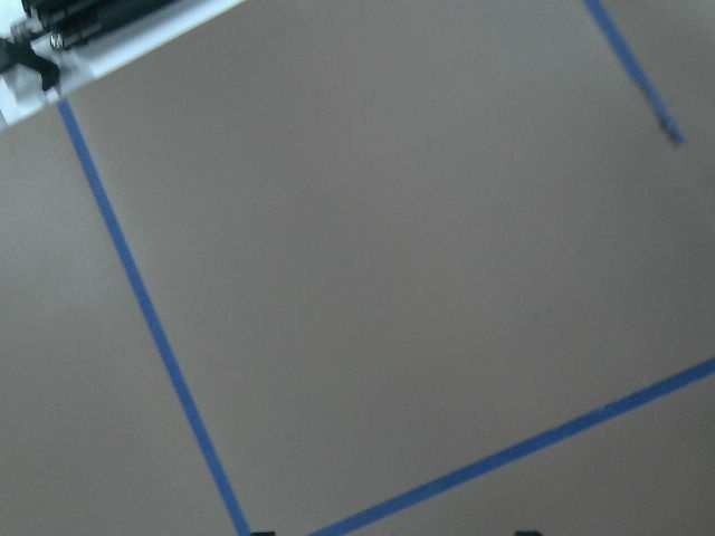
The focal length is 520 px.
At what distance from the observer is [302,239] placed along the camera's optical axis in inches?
15.51

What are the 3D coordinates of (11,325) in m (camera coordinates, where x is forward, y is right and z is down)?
(0.417, -0.279, 0.044)

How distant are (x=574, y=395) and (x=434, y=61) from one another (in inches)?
10.40

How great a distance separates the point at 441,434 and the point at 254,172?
0.241 metres

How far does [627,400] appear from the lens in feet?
1.170

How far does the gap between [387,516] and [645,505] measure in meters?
0.176

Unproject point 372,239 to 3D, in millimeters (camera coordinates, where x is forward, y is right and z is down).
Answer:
(387, 11, -24)

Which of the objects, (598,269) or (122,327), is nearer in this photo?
(598,269)

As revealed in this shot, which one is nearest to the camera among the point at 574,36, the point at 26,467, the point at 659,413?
the point at 659,413

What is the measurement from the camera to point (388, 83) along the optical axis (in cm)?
39.6

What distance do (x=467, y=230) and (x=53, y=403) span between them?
0.348 meters

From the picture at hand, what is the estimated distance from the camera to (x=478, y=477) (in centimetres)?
36.5

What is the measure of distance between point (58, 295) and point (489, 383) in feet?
1.119

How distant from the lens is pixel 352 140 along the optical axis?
1.297 ft

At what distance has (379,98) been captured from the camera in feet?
1.298

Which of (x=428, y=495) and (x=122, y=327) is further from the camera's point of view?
(x=122, y=327)

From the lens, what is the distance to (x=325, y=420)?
14.98 inches

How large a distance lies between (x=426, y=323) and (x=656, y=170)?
19.5cm

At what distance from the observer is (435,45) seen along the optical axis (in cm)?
39.4

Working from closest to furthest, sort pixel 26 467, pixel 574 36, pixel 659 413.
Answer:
pixel 659 413 → pixel 574 36 → pixel 26 467

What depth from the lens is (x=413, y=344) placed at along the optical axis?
1.237 ft

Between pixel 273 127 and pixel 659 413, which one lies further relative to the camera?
pixel 273 127

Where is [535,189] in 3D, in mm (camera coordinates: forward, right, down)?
(376, 128, -59)
